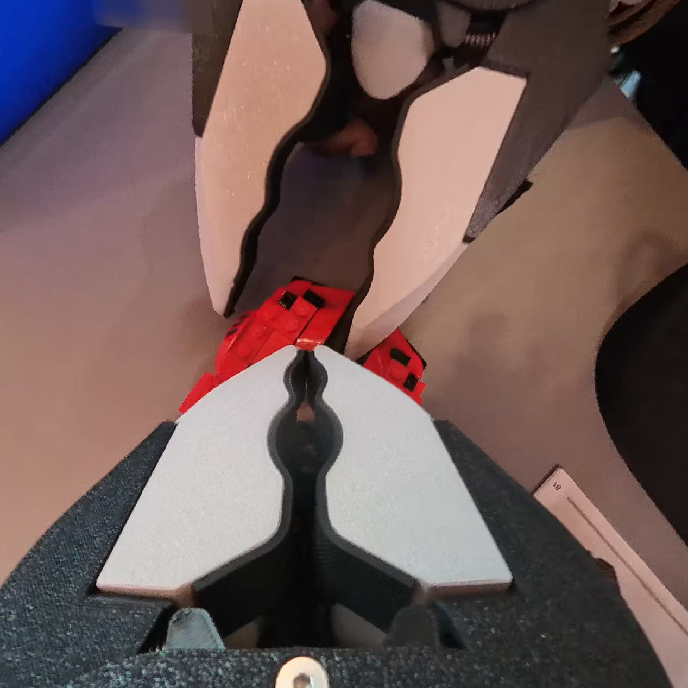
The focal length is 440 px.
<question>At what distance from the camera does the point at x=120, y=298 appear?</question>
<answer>Seen from the camera, the point at x=120, y=298 lies at a depth of 0.161 metres.</answer>
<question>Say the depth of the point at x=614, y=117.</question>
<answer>The photo places the point at x=614, y=117 at a depth of 0.233 metres.</answer>
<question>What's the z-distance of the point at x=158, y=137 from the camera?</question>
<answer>Looking through the camera, the point at x=158, y=137 is about 0.180 metres away.</answer>
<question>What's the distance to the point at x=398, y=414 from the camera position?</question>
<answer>The distance between the lens and the point at x=398, y=414 is 0.099 metres.</answer>
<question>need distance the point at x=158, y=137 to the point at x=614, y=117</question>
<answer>The segment joining the point at x=158, y=137 and the point at x=614, y=117 has a length of 0.212 metres.</answer>
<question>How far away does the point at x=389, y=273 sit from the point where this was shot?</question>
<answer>From the lens, the point at x=389, y=273 is about 0.138 metres away.</answer>
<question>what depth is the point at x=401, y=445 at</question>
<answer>From the lens, the point at x=401, y=445 is about 0.090 metres away.</answer>
